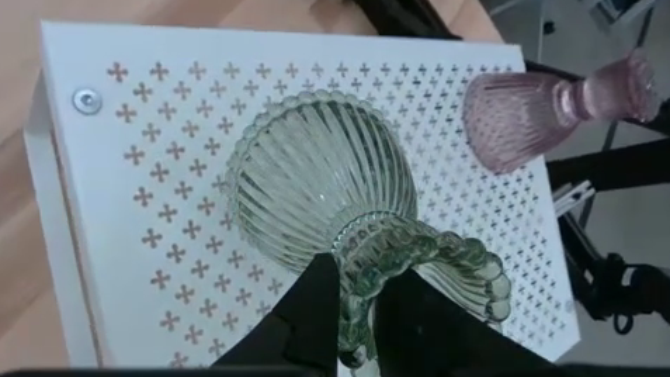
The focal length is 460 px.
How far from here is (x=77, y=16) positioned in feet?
1.022

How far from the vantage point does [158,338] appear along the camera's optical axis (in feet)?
0.566

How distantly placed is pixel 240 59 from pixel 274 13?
228 millimetres

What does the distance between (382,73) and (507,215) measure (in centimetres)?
14.4

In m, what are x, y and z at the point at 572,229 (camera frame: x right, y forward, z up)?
(0.338, 0.658, -0.059)

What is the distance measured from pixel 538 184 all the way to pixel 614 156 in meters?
0.181

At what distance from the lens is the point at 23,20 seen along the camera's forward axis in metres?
0.290

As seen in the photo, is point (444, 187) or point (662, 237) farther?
point (662, 237)

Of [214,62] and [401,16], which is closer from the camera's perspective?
[214,62]

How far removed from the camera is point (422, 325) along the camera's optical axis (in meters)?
0.070

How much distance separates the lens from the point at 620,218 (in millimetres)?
2658

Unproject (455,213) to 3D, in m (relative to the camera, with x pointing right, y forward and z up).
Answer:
(0.078, 0.298, -0.016)

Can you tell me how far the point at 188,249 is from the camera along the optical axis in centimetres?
18.5

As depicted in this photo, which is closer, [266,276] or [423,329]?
[423,329]

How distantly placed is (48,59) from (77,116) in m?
0.022

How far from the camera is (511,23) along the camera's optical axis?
2245 mm

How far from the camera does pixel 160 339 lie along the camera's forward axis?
173mm

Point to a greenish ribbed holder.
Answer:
[315, 196]
